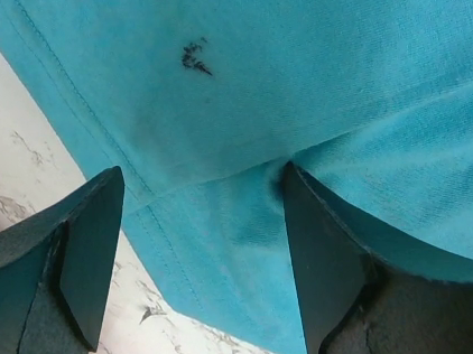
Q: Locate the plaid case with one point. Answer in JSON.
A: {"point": null}
